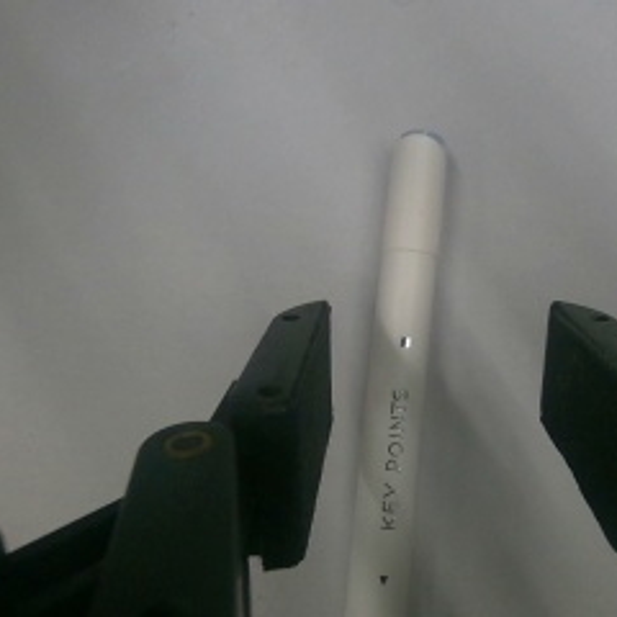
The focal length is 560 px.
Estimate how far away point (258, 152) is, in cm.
13.8
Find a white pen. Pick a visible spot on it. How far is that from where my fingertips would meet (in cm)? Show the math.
Where the fingertips would meet: pixel (421, 340), depth ≈ 11.2 cm
White pen: pixel (399, 384), depth ≈ 11.8 cm
Forward = object depth − fingertip depth = 11.8 − 11.2 = 0.6 cm
Right of the fingertips ≈ -0.4 cm
Down from the fingertips ≈ 1.0 cm
Distance = √(forward² + right² + down²) = √(0.6² + (-0.4)² + 1.0²) = 1.2 cm
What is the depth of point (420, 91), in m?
0.14
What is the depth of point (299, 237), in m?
0.14
